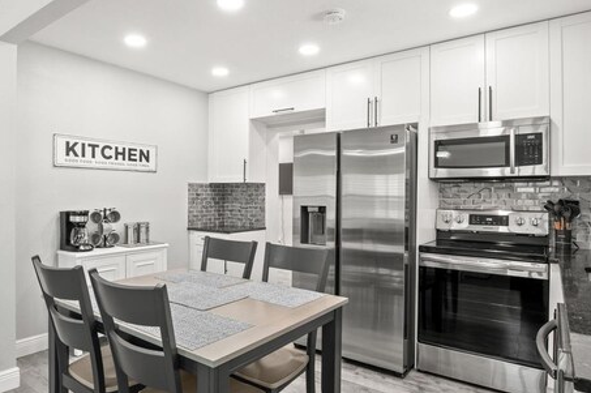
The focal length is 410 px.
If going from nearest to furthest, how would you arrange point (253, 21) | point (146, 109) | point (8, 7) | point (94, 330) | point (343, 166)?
1. point (94, 330)
2. point (8, 7)
3. point (253, 21)
4. point (343, 166)
5. point (146, 109)

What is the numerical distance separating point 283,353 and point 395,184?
1590 mm

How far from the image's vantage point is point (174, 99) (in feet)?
14.4

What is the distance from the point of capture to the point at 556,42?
2975mm

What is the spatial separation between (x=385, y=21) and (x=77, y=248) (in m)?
2.94

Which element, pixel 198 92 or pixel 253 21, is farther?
pixel 198 92

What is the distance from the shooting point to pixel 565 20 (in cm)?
295

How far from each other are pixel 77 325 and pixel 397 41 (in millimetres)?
2949

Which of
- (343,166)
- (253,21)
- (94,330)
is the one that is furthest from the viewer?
(343,166)

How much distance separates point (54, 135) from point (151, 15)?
1441 mm

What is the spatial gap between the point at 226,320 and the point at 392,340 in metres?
1.89

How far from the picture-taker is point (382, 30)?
308cm

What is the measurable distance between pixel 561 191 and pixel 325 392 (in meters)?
2.32

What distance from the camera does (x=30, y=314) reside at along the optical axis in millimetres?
3156

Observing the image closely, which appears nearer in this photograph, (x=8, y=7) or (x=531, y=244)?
(x=8, y=7)

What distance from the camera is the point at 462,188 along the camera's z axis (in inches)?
139

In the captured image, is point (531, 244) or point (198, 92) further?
point (198, 92)

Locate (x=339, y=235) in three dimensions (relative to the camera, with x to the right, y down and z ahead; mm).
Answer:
(343, 315, 3366)

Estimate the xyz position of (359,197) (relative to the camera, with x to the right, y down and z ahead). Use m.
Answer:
(0.49, 0.01, 3.30)

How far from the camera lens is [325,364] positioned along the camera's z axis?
210 cm

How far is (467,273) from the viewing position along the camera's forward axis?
9.74 feet

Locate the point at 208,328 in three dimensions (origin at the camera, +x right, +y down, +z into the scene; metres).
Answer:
(-0.33, 0.50, 1.53)

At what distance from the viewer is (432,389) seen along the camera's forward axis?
292cm
